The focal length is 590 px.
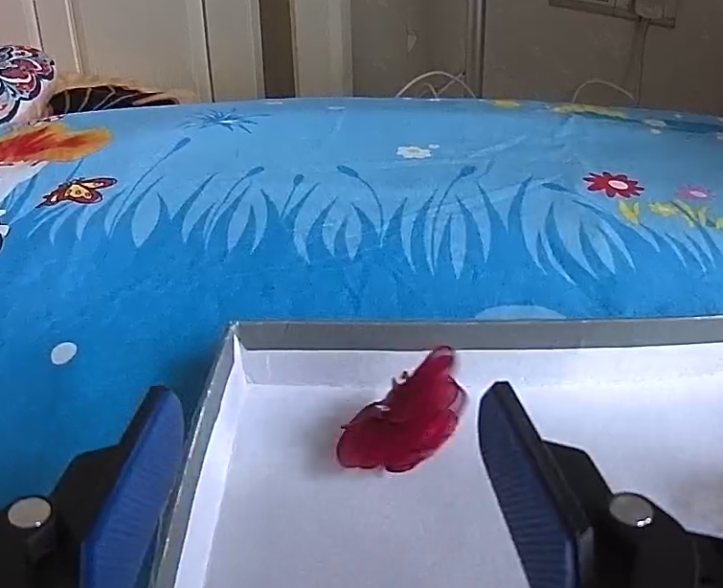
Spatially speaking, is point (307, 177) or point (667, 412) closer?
point (667, 412)

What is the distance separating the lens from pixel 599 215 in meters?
0.309

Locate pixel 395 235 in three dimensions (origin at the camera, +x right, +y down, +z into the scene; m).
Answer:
(0.017, -0.030, 0.298)

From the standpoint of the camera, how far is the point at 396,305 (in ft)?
0.842

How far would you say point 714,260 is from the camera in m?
0.279

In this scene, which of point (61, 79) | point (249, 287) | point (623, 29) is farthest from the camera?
point (61, 79)

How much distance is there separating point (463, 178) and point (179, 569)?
0.268 metres

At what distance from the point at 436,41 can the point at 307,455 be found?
2.207ft

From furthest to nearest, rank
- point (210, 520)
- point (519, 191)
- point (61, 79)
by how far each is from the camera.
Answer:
point (61, 79), point (519, 191), point (210, 520)

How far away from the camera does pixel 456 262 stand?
0.280 metres

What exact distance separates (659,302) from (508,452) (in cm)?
19.4

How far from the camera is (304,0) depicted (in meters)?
0.671

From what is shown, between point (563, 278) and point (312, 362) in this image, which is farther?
point (563, 278)

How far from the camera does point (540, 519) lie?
84 mm

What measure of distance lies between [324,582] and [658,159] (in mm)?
349

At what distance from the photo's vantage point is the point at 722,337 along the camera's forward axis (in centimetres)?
20.4

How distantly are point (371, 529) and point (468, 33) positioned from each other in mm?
614

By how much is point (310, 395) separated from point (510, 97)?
0.659 metres

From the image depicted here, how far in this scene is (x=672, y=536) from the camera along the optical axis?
70mm

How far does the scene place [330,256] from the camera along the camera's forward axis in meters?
0.284

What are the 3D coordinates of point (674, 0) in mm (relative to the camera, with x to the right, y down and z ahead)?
(409, -366, 613)

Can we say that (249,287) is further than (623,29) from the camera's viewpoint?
No

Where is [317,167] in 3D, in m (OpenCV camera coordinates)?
(-0.026, -0.076, 0.351)
